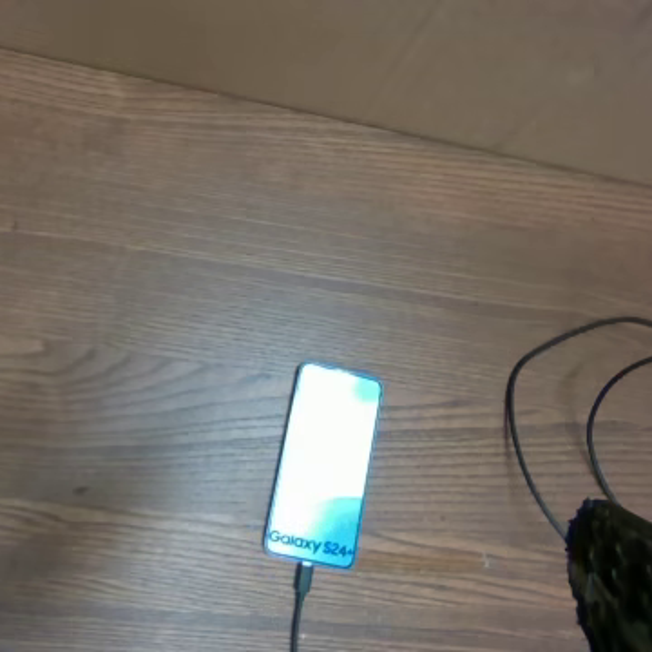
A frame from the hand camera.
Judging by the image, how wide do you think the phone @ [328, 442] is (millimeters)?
Approx. 74 millimeters
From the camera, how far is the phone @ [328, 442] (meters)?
Approx. 0.491 meters
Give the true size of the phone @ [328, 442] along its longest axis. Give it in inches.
Approx. 6.2 inches
